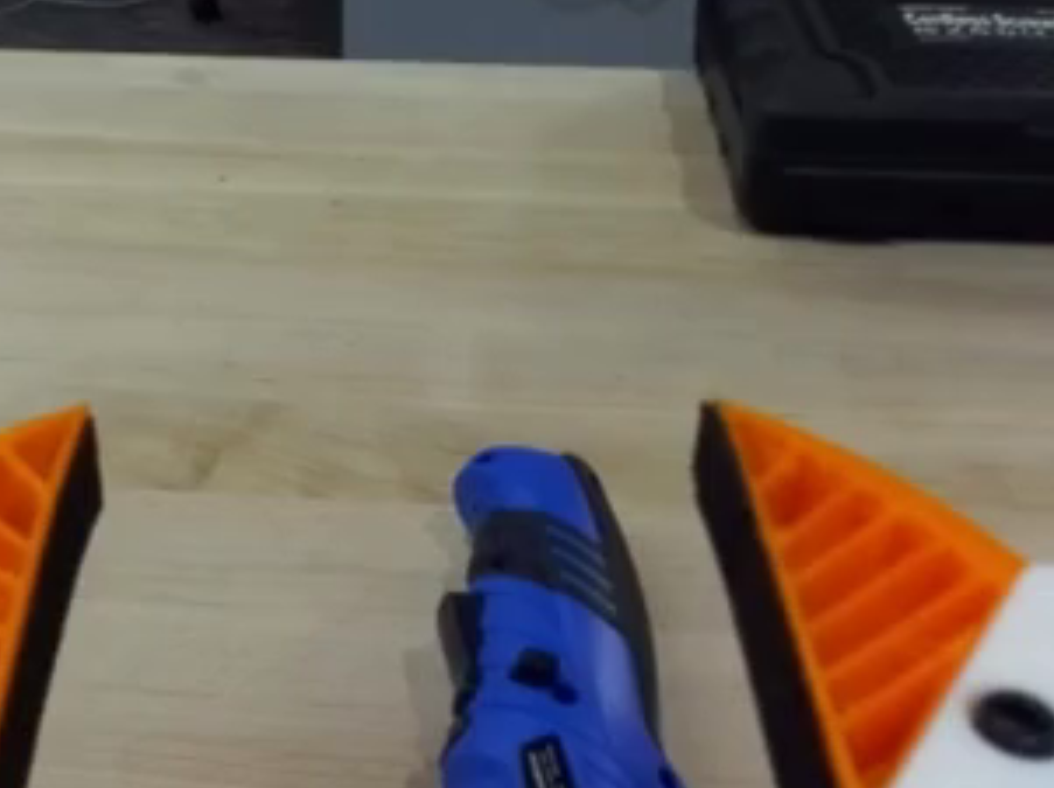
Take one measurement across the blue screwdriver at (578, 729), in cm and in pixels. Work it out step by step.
Physical size ≈ 4.9 cm
Edges: (448, 733), (658, 728)
Size in the image = √((658 - 448)² + (733 - 728)²) = 210 px
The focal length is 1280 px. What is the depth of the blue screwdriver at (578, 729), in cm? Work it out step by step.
Depth = focal length × physical size / size in the image = 1280 × 4.9 / 210 = 29.9 cm
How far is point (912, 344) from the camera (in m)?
0.463
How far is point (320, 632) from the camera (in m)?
0.363
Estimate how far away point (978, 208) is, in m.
0.501
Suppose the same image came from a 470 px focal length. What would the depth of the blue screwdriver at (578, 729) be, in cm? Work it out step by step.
Depth = focal length × physical size / size in the image = 470 × 4.9 / 210 = 11.0 cm
